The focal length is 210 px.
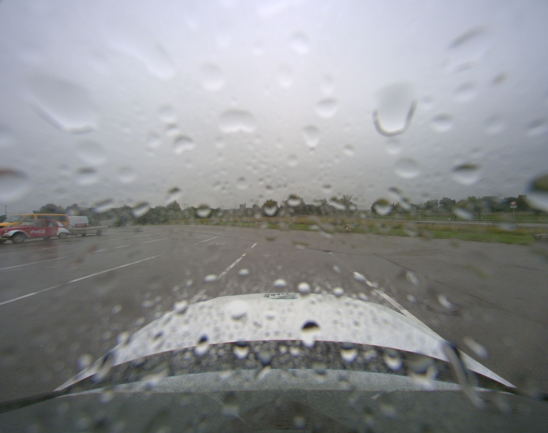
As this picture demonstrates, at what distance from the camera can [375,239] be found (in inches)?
455

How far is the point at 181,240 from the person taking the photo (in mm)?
13977

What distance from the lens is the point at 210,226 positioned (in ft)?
94.2

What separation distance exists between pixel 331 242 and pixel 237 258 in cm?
553

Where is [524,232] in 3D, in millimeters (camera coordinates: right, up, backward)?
(12364, -861, -10300)

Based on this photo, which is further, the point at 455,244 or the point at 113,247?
the point at 113,247

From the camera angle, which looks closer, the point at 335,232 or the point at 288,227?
the point at 335,232

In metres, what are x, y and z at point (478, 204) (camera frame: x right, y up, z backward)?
(71.64, 3.70, -73.08)

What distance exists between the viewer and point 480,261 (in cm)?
599

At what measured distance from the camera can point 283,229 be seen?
20.1 metres

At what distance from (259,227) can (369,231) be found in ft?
39.1

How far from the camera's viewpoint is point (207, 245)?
11.4 m

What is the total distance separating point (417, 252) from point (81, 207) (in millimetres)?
59416

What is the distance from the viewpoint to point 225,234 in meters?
17.9

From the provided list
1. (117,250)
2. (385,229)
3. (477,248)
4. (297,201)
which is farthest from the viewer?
(297,201)

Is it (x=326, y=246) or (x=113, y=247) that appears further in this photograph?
(x=113, y=247)

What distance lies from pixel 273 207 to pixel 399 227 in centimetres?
6210

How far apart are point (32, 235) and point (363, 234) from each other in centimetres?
2218

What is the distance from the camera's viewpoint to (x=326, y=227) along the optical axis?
18144mm

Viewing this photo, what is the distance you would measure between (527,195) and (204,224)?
115272 mm

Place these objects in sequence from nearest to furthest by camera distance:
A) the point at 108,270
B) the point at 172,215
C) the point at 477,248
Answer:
1. the point at 108,270
2. the point at 477,248
3. the point at 172,215

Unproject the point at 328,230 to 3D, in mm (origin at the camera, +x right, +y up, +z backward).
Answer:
(4176, -1195, -16838)

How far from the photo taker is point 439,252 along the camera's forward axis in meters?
7.59
